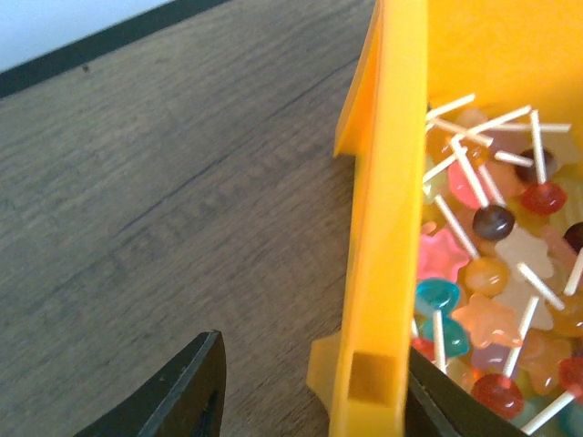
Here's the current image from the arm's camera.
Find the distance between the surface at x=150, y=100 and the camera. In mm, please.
164

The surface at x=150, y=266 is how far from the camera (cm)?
13.7

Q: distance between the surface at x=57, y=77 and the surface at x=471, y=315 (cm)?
20.5

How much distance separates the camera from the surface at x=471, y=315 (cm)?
12.6

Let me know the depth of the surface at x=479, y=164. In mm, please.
149

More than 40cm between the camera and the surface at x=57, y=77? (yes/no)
no

